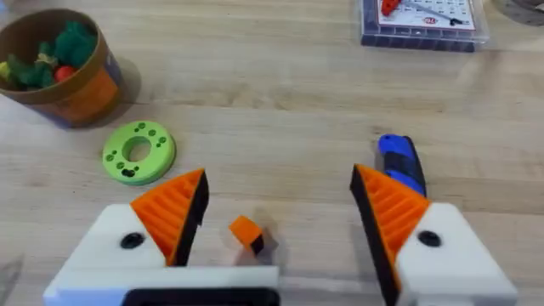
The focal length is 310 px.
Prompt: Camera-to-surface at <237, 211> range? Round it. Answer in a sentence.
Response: That's 0.39 m.

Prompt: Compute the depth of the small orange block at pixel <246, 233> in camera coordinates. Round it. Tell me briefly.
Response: About 0.32 m.

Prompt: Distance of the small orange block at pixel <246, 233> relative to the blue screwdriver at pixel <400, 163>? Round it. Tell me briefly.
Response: approx 0.21 m

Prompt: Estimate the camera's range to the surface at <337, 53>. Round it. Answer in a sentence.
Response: That's 0.50 m.

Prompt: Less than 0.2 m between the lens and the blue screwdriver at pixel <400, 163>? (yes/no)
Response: no

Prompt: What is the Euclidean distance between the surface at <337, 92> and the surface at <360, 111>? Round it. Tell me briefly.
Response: About 0.05 m apart.

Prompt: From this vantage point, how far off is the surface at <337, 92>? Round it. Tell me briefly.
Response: Around 0.47 m.

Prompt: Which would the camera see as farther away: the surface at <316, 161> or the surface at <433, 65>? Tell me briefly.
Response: Looks like the surface at <433, 65>.

